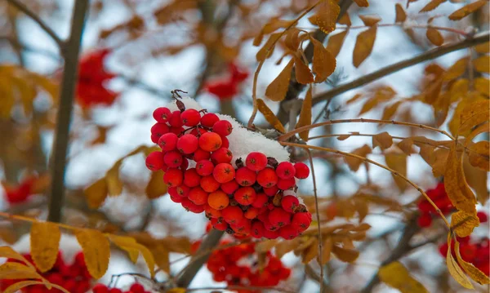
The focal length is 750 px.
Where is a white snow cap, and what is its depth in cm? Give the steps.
Location: (242, 136)
Edge pixels: (172, 100), (288, 161)
Span in pixels = √((288 - 172)² + (161 - 100)²) = 131 px
Real span ≈ 6.6 cm
Distance from the camera = focal length · real span / span in pixels = 750 · 6.6 / 131 = 37.8 cm
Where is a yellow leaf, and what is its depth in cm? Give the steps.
Location: (458, 184)
Edge pixels: (451, 147), (467, 212)
Span in pixels = √((467 - 451)² + (212 - 147)²) = 67 px
Real span ≈ 3.2 cm
Distance from the camera = focal length · real span / span in pixels = 750 · 3.2 / 67 = 35.8 cm
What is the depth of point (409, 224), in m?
0.559
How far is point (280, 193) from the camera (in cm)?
36.5
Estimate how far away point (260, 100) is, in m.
0.400
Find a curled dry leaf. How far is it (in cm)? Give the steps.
Location: (44, 244)
Edge pixels: (43, 272), (45, 222)
Span in pixels = √((45 - 43)² + (272 - 222)²) = 50 px
Real span ≈ 2.8 cm
Distance from the camera = focal length · real span / span in pixels = 750 · 2.8 / 50 = 42.0 cm
